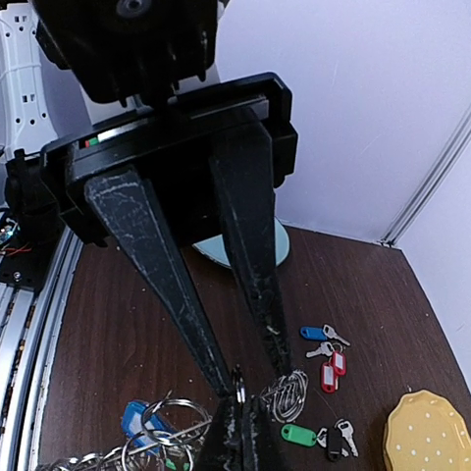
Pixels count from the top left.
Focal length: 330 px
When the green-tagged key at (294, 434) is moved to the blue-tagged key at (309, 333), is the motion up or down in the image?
up
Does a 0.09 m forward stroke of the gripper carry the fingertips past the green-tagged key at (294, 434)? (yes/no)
no
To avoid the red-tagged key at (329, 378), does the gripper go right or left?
left
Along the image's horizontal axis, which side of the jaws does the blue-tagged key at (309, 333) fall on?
right
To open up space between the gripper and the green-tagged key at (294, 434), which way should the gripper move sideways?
left
